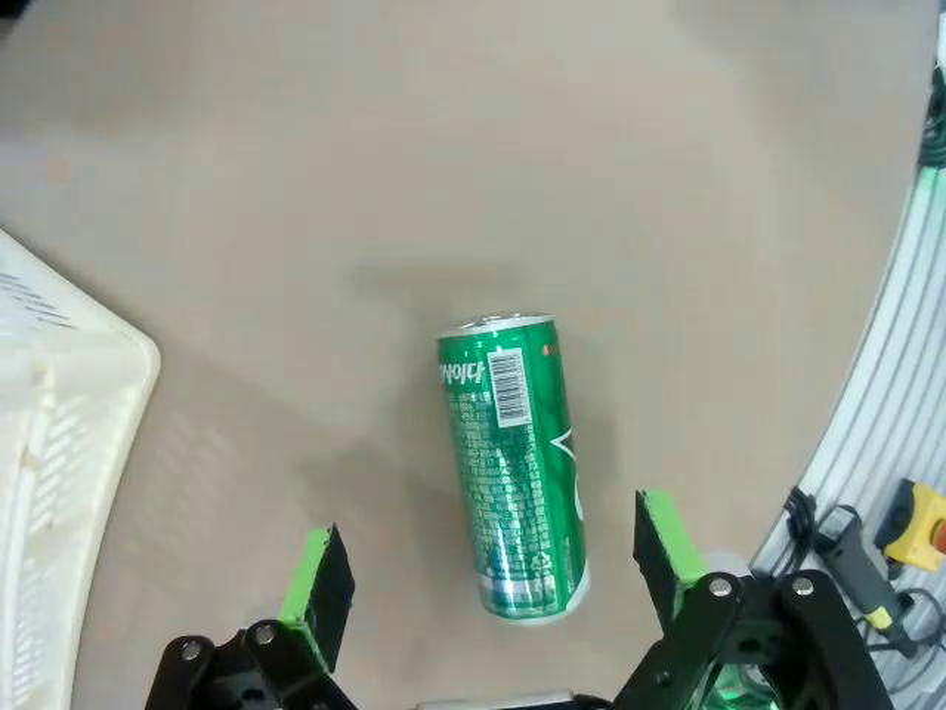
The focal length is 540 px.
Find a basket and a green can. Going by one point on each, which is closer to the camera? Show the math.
Basket: pixel (77, 369), depth ≈ 16.9 cm
Green can: pixel (500, 361), depth ≈ 20.7 cm
Depths: 16.9 < 20.7
Closer to the camera: basket
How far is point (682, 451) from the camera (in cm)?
26.9
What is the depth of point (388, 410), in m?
0.257
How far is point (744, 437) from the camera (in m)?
0.271
